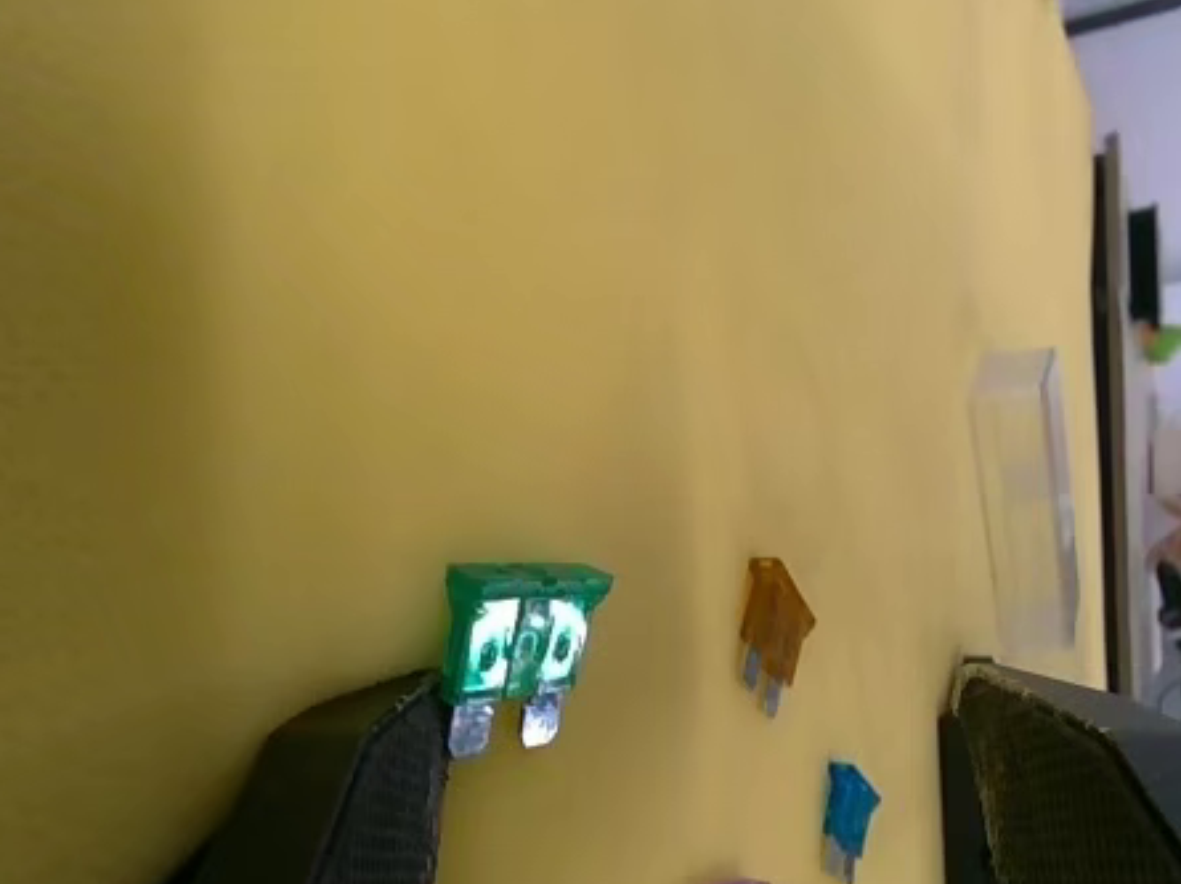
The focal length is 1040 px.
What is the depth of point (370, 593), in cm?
9.2
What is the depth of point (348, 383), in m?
0.091
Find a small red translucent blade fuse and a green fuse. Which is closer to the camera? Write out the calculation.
Small red translucent blade fuse: at (776, 627), depth ~ 16.3 cm
Green fuse: at (516, 614), depth ~ 9.8 cm
Compare the depths: 9.8 < 16.3
Closer to the camera: green fuse
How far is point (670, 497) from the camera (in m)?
0.140
